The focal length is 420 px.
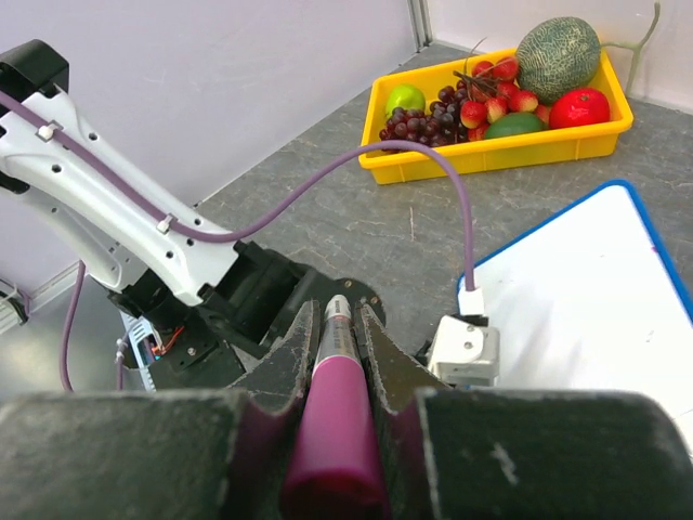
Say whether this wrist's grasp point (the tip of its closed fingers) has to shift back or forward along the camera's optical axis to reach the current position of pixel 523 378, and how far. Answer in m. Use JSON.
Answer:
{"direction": "forward", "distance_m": 0.186}

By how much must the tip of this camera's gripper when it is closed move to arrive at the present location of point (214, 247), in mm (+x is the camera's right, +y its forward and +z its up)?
(-101, 187, 29)

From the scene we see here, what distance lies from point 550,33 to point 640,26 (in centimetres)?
12.4

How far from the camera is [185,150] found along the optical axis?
0.839 metres

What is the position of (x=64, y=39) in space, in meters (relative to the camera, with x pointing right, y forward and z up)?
(-0.429, 0.641, 0.338)

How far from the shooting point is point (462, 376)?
0.315m

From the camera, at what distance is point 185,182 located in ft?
2.871

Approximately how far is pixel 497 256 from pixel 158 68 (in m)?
0.664

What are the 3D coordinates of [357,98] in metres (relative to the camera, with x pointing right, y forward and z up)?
(0.028, 0.893, 0.344)

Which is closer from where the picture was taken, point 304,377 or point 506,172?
point 304,377

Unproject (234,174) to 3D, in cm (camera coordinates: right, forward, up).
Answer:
(-24.2, 92.9, 18.8)

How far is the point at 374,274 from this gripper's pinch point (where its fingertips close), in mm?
445

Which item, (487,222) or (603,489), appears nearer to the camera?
(603,489)

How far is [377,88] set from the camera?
30.31 inches

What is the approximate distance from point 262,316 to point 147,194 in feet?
0.425

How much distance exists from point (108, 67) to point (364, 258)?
0.529 meters

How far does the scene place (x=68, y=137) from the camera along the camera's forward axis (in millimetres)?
291

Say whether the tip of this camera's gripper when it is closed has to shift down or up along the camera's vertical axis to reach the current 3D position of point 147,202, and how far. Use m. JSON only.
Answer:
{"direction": "up", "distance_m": 0.062}

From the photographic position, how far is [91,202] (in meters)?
0.297

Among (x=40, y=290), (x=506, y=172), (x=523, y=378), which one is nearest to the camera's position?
(x=523, y=378)

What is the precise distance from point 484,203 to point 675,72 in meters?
0.329

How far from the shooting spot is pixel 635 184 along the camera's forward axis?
550 millimetres

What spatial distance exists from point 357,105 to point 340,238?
1.191 ft

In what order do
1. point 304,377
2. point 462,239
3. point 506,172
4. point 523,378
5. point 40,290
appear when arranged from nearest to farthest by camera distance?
point 304,377 → point 523,378 → point 462,239 → point 506,172 → point 40,290

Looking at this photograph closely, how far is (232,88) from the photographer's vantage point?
82.5 centimetres

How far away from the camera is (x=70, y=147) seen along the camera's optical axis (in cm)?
29.1

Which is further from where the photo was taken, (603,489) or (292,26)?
(292,26)
